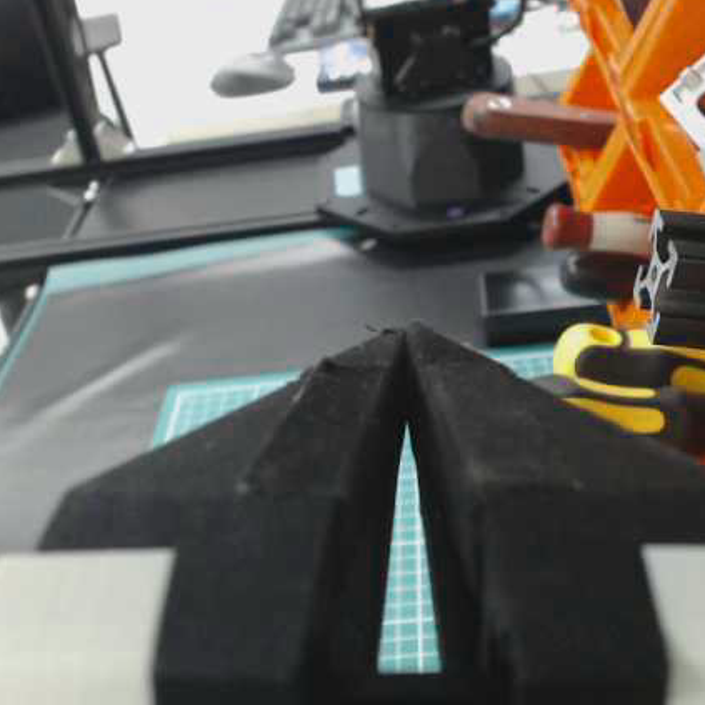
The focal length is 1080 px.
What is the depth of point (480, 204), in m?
0.733
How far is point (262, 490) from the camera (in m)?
0.079
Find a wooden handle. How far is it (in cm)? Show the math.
Pixel: (502, 117)
Endpoints: (536, 142), (541, 101)
Span in pixels = √((541 - 536)² + (142 - 101)²) = 41 px
Actual span ≈ 1.9 cm
Distance from the camera = focal length × actual span / span in pixels = 1080 × 1.9 / 41 = 50.0 cm
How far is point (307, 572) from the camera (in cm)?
7.1
